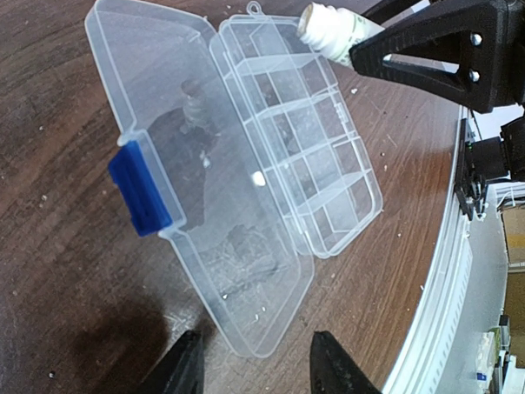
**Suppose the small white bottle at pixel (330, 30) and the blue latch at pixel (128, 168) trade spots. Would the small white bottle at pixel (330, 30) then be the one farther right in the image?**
no

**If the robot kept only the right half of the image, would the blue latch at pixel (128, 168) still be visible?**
no

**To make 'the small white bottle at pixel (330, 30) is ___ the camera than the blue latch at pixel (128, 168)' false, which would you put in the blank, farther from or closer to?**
closer to

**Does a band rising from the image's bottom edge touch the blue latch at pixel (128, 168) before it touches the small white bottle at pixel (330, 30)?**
yes

